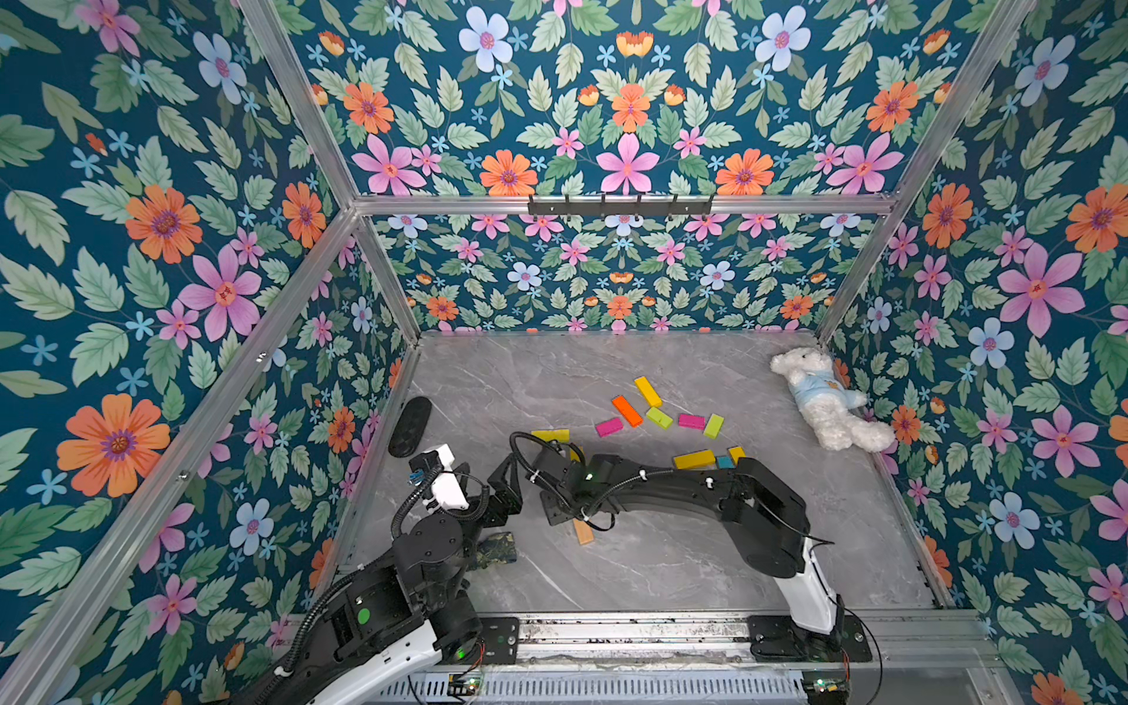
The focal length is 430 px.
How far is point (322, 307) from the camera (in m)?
0.891
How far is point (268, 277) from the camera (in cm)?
74.2
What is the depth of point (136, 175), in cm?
53.2
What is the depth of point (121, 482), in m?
0.516
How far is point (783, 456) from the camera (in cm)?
98.7
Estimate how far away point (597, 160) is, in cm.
89.2
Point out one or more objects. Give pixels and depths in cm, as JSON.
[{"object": "floral patterned pouch", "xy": [504, 548], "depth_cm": 83.4}, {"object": "black hook rail", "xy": [639, 207], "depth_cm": 93.5}, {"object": "yellow block at back", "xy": [646, 389], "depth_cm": 109.5}, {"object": "white teddy bear", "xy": [815, 383], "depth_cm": 99.2}, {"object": "left aluminium frame bar", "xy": [117, 550], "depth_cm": 47.7}, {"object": "metal base rail", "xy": [916, 639], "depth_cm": 76.4}]
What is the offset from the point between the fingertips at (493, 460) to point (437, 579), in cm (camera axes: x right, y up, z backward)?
-1.9, -9.7, 18.7
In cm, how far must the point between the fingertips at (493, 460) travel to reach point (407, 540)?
21.6
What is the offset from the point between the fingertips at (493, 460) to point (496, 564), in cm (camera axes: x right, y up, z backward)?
-3.1, -23.2, -15.3
